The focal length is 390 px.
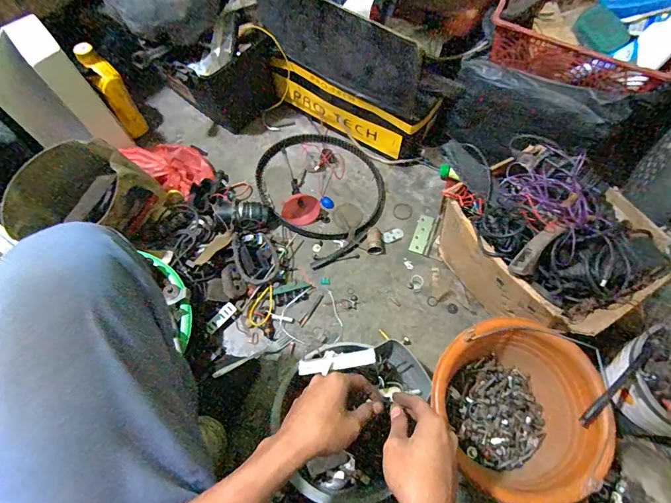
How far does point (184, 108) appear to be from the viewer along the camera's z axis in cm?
103.1

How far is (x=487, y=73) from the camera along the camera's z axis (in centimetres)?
76.9

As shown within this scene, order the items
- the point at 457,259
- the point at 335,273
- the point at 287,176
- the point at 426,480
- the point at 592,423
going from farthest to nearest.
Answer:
the point at 287,176, the point at 335,273, the point at 457,259, the point at 592,423, the point at 426,480

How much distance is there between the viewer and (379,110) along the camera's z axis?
840 mm

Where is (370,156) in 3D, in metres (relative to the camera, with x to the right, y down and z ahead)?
(0.087, -0.234, 0.949)

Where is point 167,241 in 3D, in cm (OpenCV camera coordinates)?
(-33.6, -1.9, 77.3)

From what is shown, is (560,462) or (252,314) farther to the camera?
(252,314)

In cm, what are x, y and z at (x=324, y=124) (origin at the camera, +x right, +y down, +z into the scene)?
(-2.8, -32.0, 97.5)

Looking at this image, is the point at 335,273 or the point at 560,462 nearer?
the point at 560,462

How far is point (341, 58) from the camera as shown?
0.806m

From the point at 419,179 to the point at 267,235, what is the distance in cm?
38.6

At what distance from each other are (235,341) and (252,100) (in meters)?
0.577

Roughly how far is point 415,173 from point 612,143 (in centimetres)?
38.3

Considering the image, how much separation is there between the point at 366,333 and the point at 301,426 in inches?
15.19

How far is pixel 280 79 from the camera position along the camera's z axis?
93.5cm

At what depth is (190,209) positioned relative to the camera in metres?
0.810

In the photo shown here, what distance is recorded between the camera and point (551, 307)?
0.549 metres

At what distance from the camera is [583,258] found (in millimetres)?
556

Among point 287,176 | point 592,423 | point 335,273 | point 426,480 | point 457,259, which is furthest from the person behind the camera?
point 287,176

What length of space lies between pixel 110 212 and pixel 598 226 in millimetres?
772

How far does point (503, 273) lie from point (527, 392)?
0.774 feet

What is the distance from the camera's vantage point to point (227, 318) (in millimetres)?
767

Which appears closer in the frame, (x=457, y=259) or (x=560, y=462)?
(x=560, y=462)
